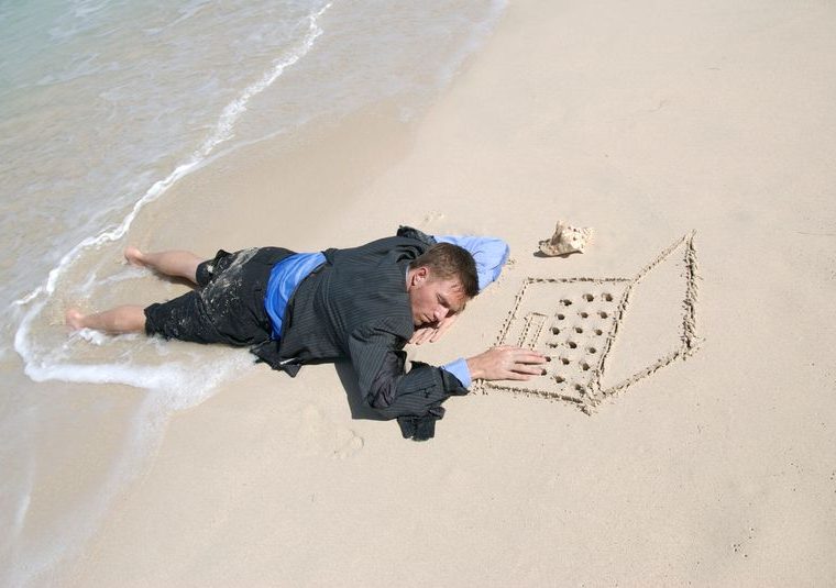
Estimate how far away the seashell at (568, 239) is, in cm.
372.1
